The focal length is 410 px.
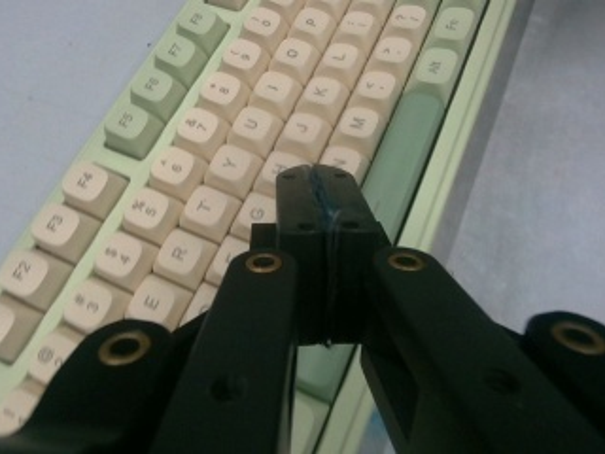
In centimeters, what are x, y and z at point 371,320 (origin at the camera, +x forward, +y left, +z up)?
(8.5, -1.4, -1.9)

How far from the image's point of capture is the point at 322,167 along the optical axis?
11.8 cm

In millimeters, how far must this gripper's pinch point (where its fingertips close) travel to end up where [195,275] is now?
53

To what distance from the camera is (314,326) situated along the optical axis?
0.291 ft

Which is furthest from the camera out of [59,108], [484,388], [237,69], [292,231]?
[59,108]

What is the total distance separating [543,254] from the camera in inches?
6.15

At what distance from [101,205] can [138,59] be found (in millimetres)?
116

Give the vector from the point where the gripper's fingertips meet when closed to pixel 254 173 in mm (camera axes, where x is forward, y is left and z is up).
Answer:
(46, 19, 16)

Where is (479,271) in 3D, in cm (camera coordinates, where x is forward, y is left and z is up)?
(15.6, -6.6, -1.7)

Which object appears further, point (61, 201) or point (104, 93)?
point (104, 93)

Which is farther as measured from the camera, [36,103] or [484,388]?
[36,103]

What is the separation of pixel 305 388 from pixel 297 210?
0.06m

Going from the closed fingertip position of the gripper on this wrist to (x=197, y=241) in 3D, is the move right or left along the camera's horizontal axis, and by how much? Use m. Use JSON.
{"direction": "left", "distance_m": 0.038}

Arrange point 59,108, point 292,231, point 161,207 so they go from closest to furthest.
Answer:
point 292,231 → point 161,207 → point 59,108

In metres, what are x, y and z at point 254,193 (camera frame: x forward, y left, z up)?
(0.147, 0.017, 0.012)

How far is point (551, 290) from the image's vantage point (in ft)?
0.49

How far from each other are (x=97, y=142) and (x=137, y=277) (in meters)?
0.06

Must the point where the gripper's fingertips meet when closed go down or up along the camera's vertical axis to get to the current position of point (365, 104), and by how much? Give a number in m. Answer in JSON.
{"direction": "up", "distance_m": 0.043}

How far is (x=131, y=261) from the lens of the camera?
138 mm

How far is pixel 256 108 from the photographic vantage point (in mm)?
160

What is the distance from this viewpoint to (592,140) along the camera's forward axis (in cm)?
17.2

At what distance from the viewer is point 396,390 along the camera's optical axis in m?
0.07

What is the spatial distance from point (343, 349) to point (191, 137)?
0.09 metres

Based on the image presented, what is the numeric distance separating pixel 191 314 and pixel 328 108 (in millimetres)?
91

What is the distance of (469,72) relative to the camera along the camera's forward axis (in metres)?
0.17

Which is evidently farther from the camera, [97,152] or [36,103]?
[36,103]

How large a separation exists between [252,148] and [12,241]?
127mm
